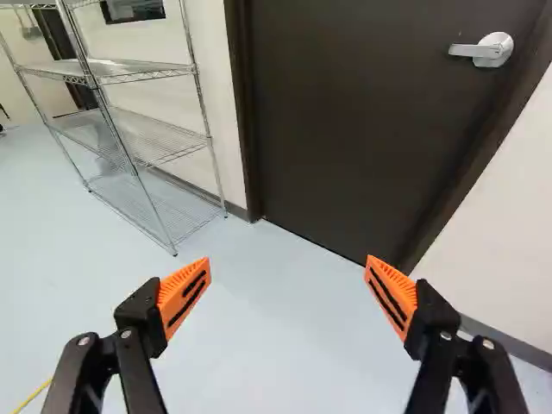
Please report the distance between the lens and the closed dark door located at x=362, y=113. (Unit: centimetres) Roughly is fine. 75 cm
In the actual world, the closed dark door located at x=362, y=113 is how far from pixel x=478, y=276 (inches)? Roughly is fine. 30 in
